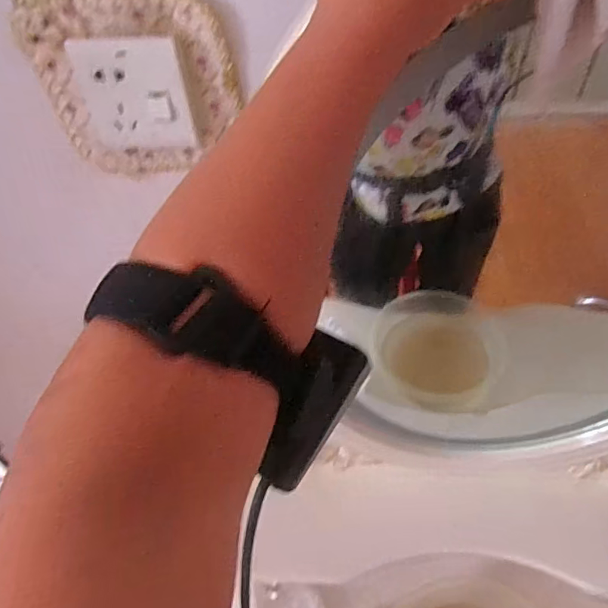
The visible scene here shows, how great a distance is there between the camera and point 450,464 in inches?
30.30

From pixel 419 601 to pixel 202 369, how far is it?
2.170 feet

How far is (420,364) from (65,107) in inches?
27.26

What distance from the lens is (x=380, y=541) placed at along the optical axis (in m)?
0.761

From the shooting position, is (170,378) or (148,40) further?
(148,40)

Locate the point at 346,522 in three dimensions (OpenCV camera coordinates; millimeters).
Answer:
(72, 358, 762)

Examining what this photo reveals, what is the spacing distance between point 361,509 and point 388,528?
0.181ft

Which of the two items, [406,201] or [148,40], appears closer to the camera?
[148,40]

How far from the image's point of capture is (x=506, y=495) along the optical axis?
743mm

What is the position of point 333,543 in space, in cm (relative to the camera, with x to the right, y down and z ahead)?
(4.9, 38.7, 75.1)

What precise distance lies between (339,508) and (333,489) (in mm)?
33

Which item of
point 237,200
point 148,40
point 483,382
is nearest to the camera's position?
point 237,200

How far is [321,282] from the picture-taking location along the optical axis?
18.4cm

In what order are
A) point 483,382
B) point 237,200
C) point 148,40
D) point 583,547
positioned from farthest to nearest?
point 483,382
point 583,547
point 148,40
point 237,200

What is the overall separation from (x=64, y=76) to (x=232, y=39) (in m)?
0.150

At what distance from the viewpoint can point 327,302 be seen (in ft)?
3.398

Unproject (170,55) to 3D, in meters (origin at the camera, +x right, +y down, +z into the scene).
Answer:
(-0.100, -0.188, 0.374)

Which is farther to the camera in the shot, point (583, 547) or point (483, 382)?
point (483, 382)

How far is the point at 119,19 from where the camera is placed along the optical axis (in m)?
0.369

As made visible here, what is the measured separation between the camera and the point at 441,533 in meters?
0.756

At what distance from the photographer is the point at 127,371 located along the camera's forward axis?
13.8 centimetres

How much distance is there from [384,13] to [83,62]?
0.284m

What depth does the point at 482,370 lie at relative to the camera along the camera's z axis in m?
0.854
